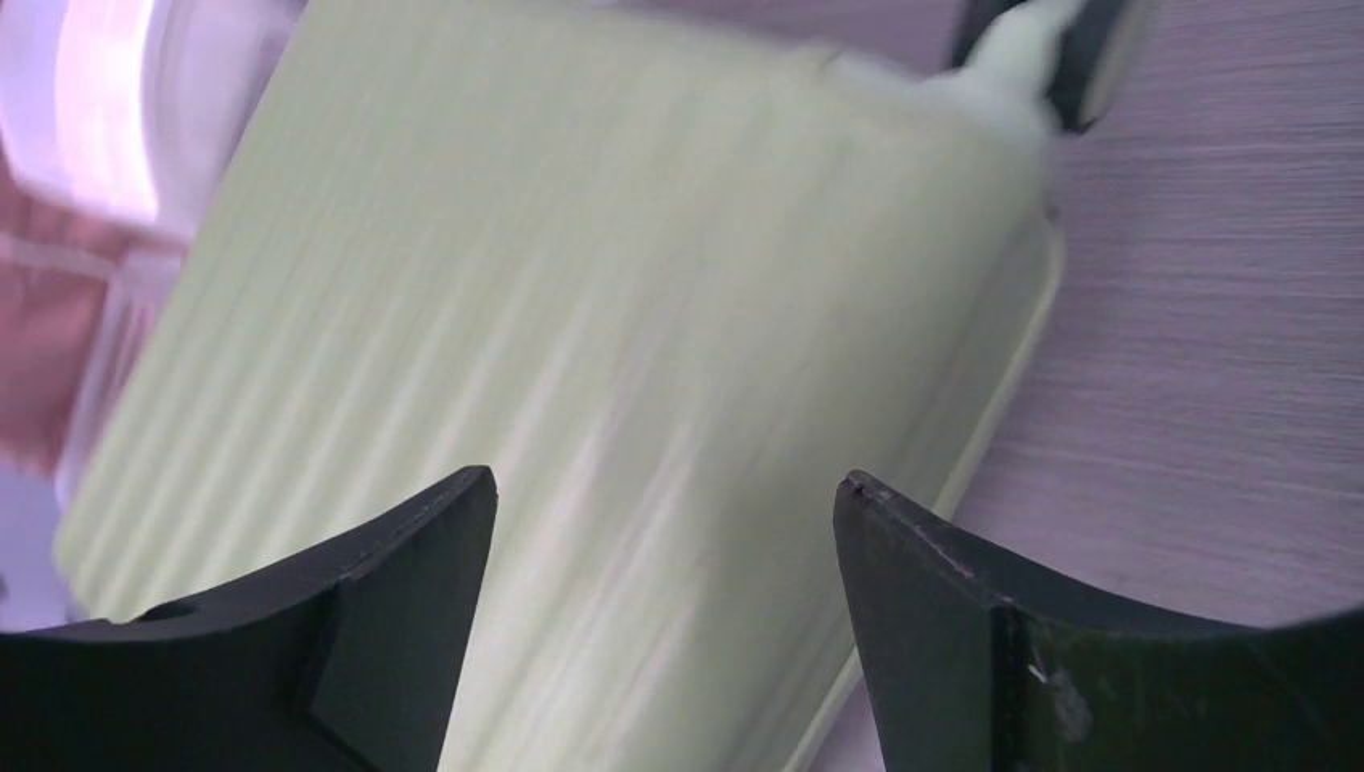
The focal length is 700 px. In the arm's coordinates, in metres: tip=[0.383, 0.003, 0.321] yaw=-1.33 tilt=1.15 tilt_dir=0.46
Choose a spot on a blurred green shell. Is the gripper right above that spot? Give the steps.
Blurred green shell: at (563, 322)
Spot straight below the gripper: (755, 499)
Error right in the image ≈ -0.068 m
Error up in the image ≈ 0.063 m
Image right, in the arm's axes = (cos(yaw), sin(yaw)) = (cos(-1.33), sin(-1.33)) = (0.238, -0.971)
Image up, in the arm's axes = (-sin(yaw), cos(yaw)) = (0.971, 0.238)
Move = error right · image right + error up · image up = -0.068 · (0.238, -0.971) + 0.063 · (0.971, 0.238) = (0.045, 0.081) m
New position = tip + move = (0.383, 0.003) + (0.045, 0.081) = (0.428, 0.084) m
Distance to move = √(0.045² + 0.081²) = 0.093 m
Lined up (within 0.02 m)? 0.093 ≥ 0.02, so no
